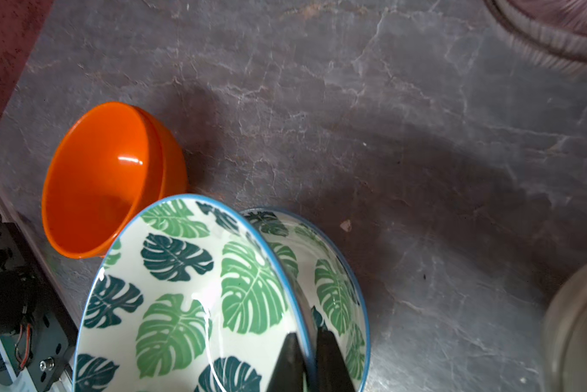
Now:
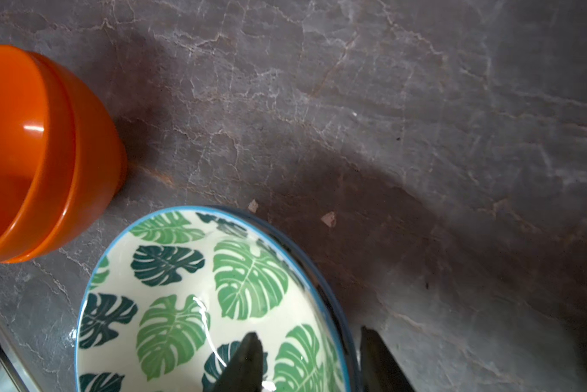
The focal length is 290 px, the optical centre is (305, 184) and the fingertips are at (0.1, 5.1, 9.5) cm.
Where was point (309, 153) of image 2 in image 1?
[330, 175]
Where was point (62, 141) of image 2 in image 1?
[154, 170]
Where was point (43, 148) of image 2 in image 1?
[143, 175]
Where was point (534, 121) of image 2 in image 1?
[502, 147]
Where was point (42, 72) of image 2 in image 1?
[143, 120]
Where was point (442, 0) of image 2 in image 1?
[428, 59]
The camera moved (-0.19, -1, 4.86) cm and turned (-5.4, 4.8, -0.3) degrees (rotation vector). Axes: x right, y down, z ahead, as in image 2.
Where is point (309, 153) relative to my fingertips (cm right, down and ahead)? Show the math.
Match in image 1: (330, 175)
Lens distortion: small
Without the rotation = (330, 175) rotated by (5.4, -4.8, 0.3) degrees = (306, 148)
Shift in y = 148 - 153 = -5 px, too small to triangulate
Depth: about 16.8 cm
Right of the camera: about 0.2 cm
Down from the camera: about -1.6 cm
From the fingertips = (right, down, depth) - fingertips = (0.2, -1.6, 16.8) - (0.1, 5.1, 9.5) = (0.1, -6.7, 7.3) cm
Would closing now pinch that exact spot? no
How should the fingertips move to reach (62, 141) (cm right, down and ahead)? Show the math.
Match in image 1: (154, 170)
Lens distortion: small
Without the rotation = (154, 170) rotated by (5.4, -4.8, 0.3) degrees = (120, 140)
Shift in x = 120 - 62 = 58 px
Pixels from centre = 120 - 305 = -185 px
Depth = (focal length * move right - pixels from centre * move ahead) / shift = (290 * (-0.19) - (-185) * 4.86) / 58 = (-55.1 - (-899.1)) / 58 = 844 / 58 = 14.6 cm
Right of the camera: about -12.3 cm
Down from the camera: about -2.0 cm
From the fingertips = (right, down, depth) - fingertips = (-12.3, -2.0, 14.6) - (0.1, 5.1, 9.5) = (-12.4, -7.1, 5.1) cm
Would closing now pinch that exact spot? no
